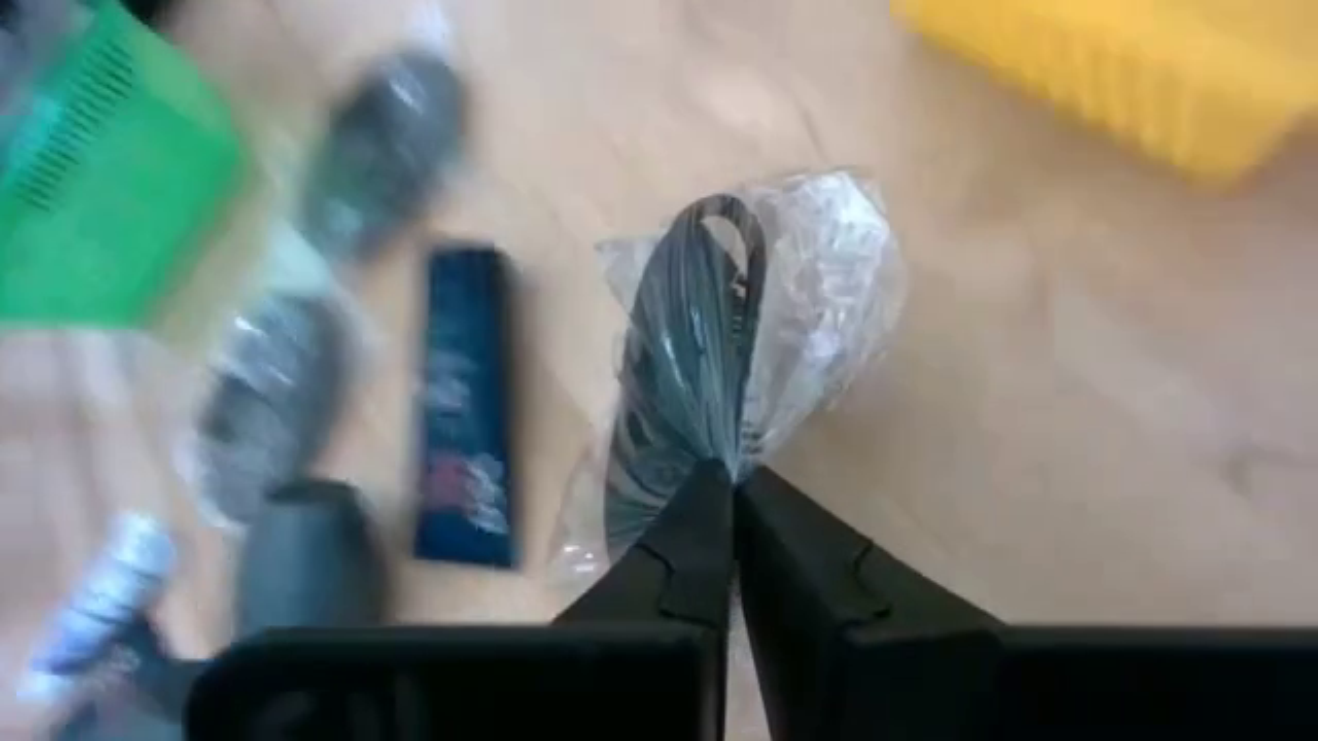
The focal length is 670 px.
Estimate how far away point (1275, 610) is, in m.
0.121
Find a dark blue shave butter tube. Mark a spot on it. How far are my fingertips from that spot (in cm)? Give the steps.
Where the fingertips would meet: at (727, 490), depth: about 10.9 cm
Dark blue shave butter tube: at (464, 517), depth: about 20.6 cm
Forward = object depth - fingertip depth = 20.6 - 10.9 = 9.7 cm
Right of the fingertips: about -7.2 cm
Down from the fingertips: about 2.5 cm
Straight-line distance = sqrt(forward^2 + right^2 + down^2) = sqrt(9.7^2 + (-7.2)^2 + 2.5^2) = 12.3 cm
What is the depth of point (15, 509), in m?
0.396
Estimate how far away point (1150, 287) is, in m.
0.141
